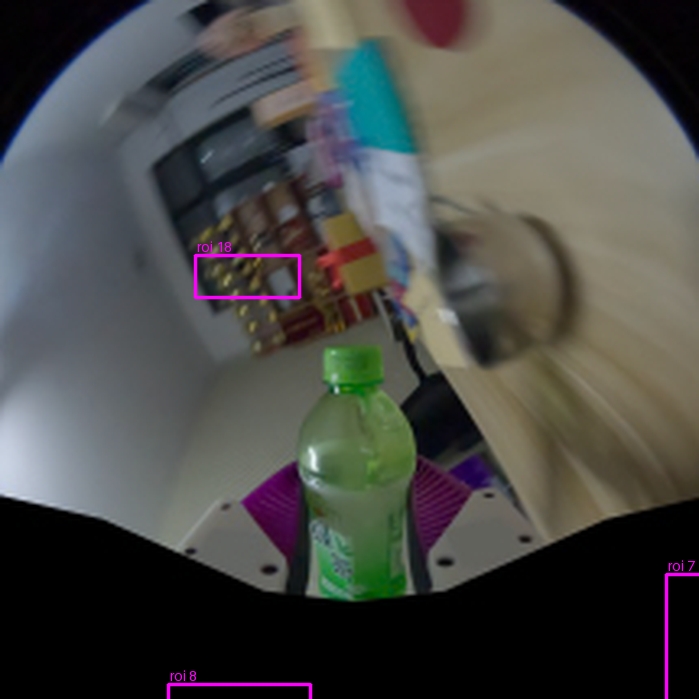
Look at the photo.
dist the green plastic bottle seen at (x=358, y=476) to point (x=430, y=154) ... 274 mm
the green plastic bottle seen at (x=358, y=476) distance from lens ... 103 mm
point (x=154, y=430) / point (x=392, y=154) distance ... 2930 mm
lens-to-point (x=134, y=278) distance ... 2436 mm
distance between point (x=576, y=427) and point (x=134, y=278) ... 3564 mm
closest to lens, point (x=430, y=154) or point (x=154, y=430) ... point (x=430, y=154)
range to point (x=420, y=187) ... 261 mm
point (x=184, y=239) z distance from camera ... 3033 mm
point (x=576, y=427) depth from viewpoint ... 148 mm
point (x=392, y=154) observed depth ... 279 mm
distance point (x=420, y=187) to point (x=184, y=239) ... 3782 mm
